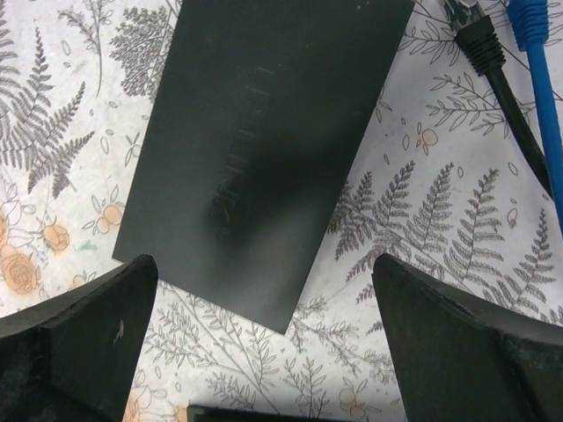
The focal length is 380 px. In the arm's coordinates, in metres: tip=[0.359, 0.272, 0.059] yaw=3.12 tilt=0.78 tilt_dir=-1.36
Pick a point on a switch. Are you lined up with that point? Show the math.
Switch: pixel (268, 149)
Going straight down, the gripper lands at: (280, 246)
Gap right in the picture ≈ -0.005 m
Gap up in the picture ≈ 0.045 m
Picture right, in the arm's axes = (cos(yaw), sin(yaw)) = (cos(3.12), sin(3.12)) = (-1.000, 0.022)
Picture up, in the arm's axes = (-sin(yaw), cos(yaw)) = (-0.022, -1.000)
Move = gap right · picture right + gap up · picture up = -0.005 · (-1.000, 0.022) + 0.045 · (-0.022, -1.000) = (0.004, -0.045) m
Target = tip + move = (0.359, 0.272) + (0.004, -0.045) = (0.363, 0.227) m
Length of the move = √(0.004² + (-0.045)²) = 0.045 m
Lined up (within 0.02 m)? 0.045 ≥ 0.02, so no
